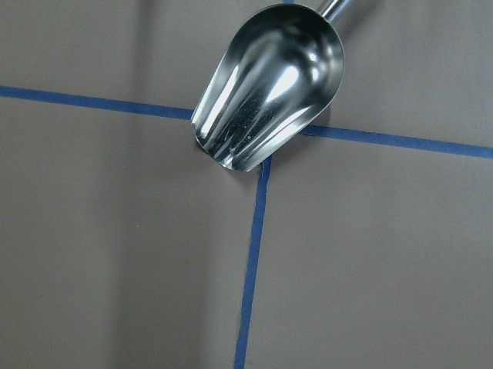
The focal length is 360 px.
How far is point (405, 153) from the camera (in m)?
0.33
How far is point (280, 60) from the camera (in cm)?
30.5
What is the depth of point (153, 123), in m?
0.34
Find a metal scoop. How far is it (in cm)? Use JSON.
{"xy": [278, 76], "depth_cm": 30.6}
